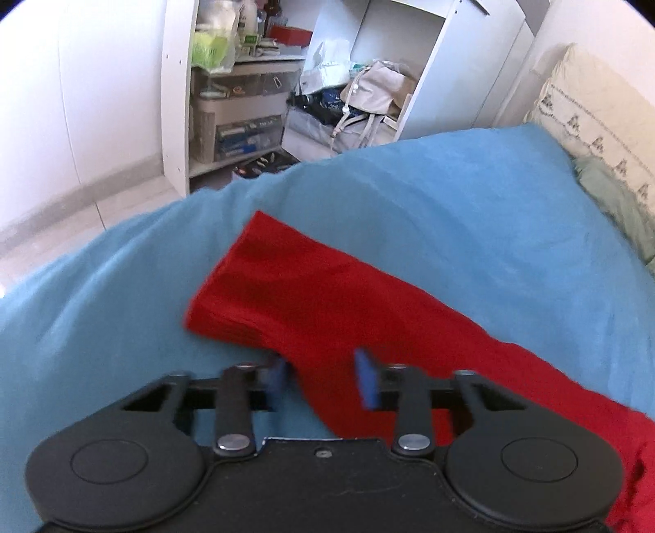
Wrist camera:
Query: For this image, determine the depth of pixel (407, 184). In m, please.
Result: 0.292 m
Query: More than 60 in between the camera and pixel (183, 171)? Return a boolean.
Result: False
